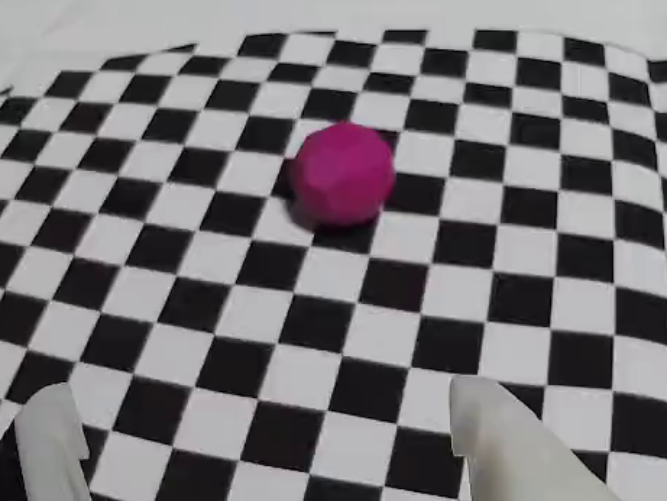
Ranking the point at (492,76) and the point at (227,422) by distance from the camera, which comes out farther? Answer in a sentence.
My answer is the point at (492,76).
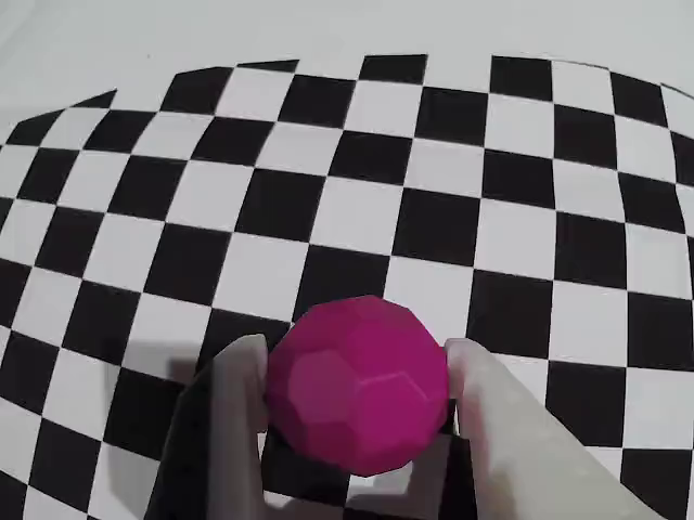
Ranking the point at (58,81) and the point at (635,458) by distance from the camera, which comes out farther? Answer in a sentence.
My answer is the point at (58,81).
